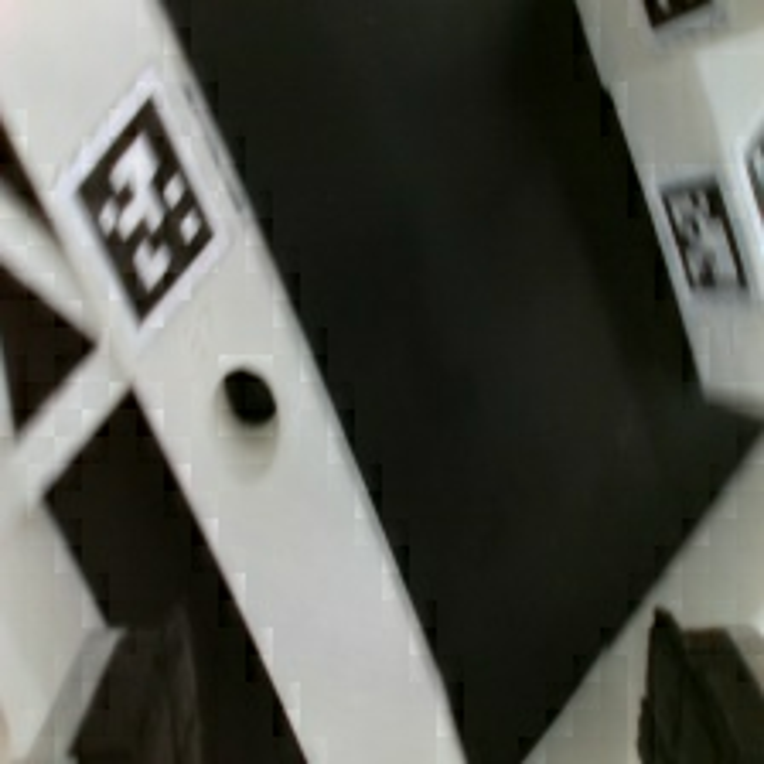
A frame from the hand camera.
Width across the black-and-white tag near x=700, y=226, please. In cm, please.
It measures about 1.6 centimetres.
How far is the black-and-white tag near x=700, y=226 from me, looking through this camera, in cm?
That's 14.7 centimetres.
